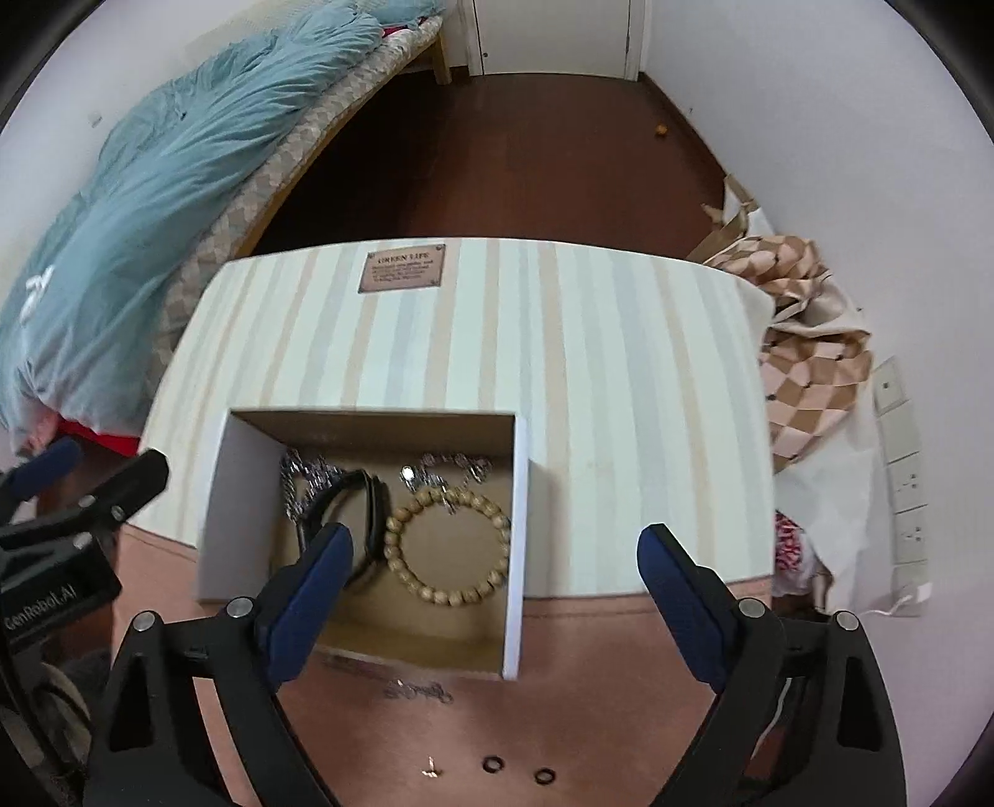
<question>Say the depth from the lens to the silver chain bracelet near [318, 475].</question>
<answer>24.3 centimetres</answer>
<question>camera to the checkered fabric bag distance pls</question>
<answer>47.0 centimetres</answer>
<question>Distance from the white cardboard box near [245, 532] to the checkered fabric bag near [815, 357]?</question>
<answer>76.9 centimetres</answer>
